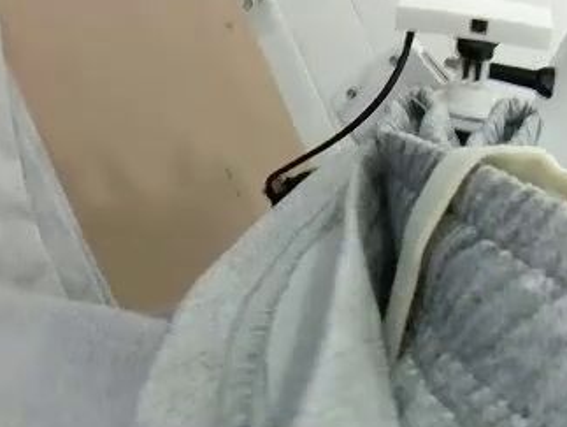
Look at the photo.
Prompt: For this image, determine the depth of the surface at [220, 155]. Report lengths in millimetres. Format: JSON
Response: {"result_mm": 593}

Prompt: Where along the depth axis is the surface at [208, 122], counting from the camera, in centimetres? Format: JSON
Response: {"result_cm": 59.5}

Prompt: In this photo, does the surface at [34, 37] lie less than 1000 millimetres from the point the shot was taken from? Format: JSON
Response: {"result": true}

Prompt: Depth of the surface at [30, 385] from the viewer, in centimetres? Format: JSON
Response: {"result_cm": 31.1}

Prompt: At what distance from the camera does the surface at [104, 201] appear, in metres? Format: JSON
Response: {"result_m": 0.423}

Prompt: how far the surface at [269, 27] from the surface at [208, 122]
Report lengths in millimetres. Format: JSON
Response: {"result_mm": 1216}

